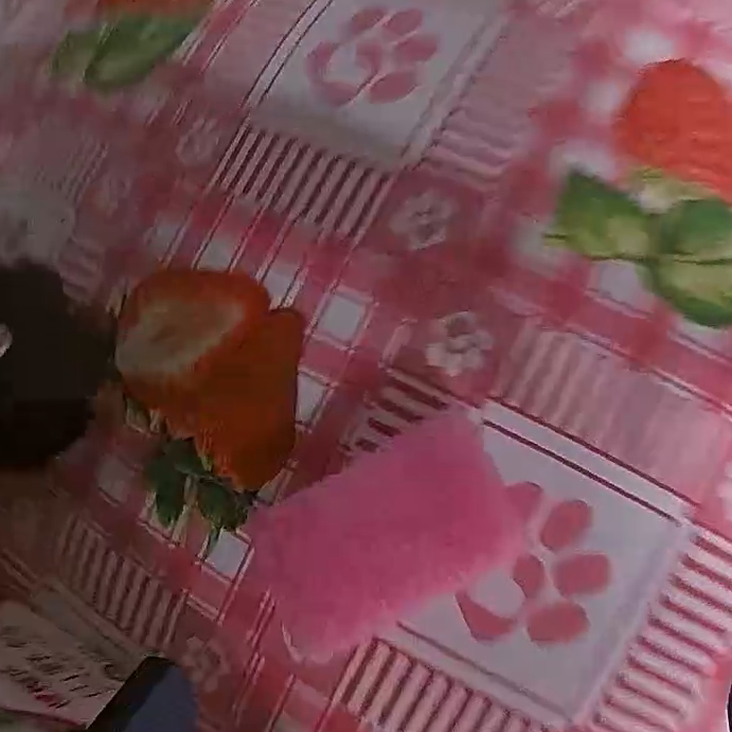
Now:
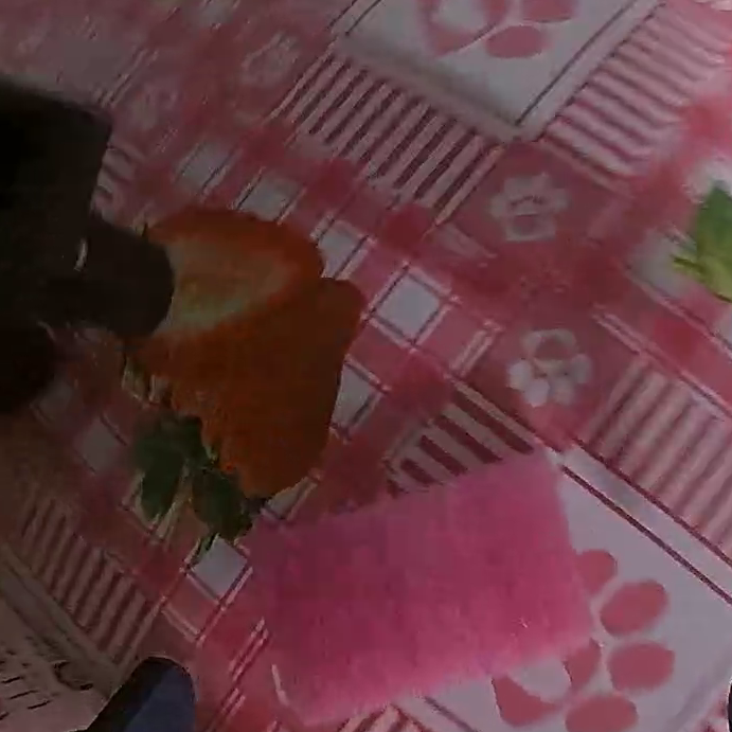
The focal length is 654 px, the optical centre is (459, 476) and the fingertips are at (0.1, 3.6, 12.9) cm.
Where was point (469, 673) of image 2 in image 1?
[433, 601]
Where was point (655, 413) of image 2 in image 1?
[551, 363]
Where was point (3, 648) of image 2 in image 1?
[59, 657]
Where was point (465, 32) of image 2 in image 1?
[352, 85]
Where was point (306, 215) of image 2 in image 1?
[250, 261]
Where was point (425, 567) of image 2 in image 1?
[381, 520]
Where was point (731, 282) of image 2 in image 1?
[597, 244]
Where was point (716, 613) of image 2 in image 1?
[638, 518]
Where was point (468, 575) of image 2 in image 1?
[417, 520]
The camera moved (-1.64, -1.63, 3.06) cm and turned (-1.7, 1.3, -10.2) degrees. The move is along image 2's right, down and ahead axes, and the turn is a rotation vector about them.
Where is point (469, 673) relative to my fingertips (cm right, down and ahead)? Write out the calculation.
In image 1: (433, 601)
Lens distortion: small
Corrected for the turn = (433, 601) rotated by (1.7, -1.3, 10.2) degrees = (398, 573)
Disparity in y = 573 - 673 = -100 px
Pixels from centre = 573 - 476 = 97 px
Depth = (focal length × move down - pixels from centre × move ahead) / disparity = (654 × (-1.63) - 97 × 3.06) / (-100) = (-1066.02 - 296.82) / (-100) = -1362.84 / (-100) = 13.6 cm
Right of the camera ≈ 0.2 cm
Down from the camera ≈ 4.3 cm
Offset = (right, down, depth) - fingertips = (0.2, 4.3, 13.6) - (0.1, 3.6, 12.9) = (0.1, 0.7, 0.7) cm
Between the fingers? maybe
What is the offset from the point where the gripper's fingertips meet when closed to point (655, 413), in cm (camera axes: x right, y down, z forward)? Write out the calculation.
In image 1: (551, 363)
Lens distortion: small
Corrected for the turn = (551, 363) rotated by (1.7, -1.3, 10.2) degrees = (557, 360)
Disparity in x = 557 - 655 = -98 px
Pixels from centre = 557 - 459 = 98 px
Depth = (focal length × move right - pixels from centre × move ahead) / disparity = (654 × (-1.64) - 98 × 3.06) / (-98) = (-1072.56 - 299.88) / (-98) = -1372.44 / (-98) = 14.0 cm
Right of the camera = (x - centre x) × depth / focal length = (655 - 459) × 14.0 / 654 = 4.2 cm
Down from the camera = (y - centre y) × depth / focal length = (413 - 476) × 14.0 / 654 = -1.3 cm
Offset = (right, down, depth) - fingertips = (4.2, -1.3, 14.0) - (0.1, 3.6, 12.9) = (4.1, -4.9, 1.1) cm
Between the fingers? no
